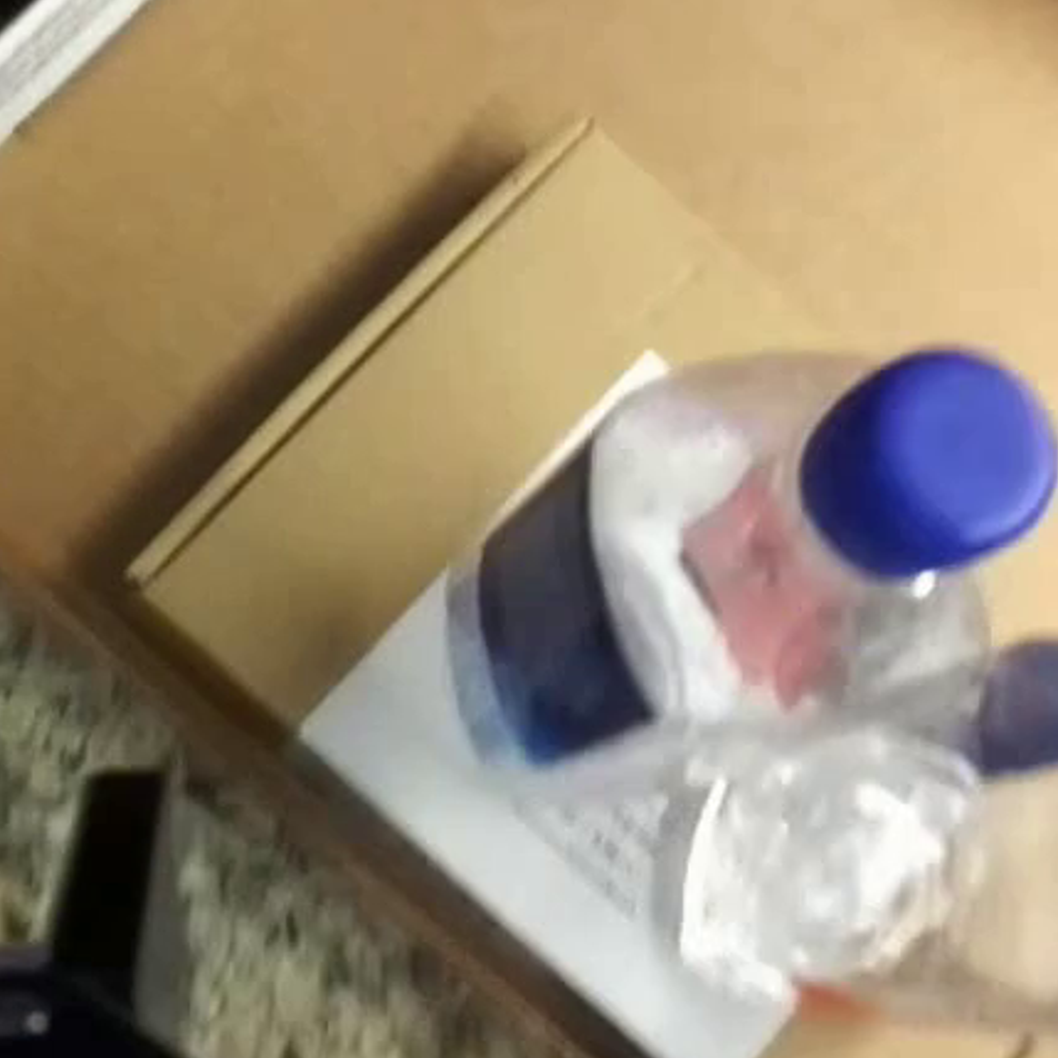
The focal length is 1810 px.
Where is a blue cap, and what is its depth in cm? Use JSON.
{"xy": [926, 452], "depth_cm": 24.1}
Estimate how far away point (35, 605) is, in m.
0.418
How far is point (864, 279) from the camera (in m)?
0.464
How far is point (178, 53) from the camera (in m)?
0.452
